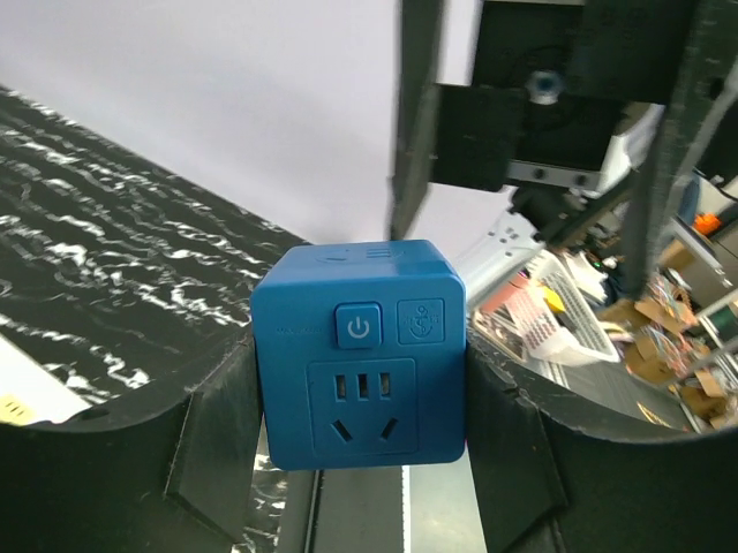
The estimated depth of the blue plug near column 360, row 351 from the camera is 12.5 cm.
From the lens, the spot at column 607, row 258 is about 148.9 cm away.
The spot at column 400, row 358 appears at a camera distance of 12.6 cm.
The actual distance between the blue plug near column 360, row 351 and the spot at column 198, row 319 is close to 53.6 cm.
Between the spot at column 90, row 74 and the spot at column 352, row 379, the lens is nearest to the spot at column 352, row 379.
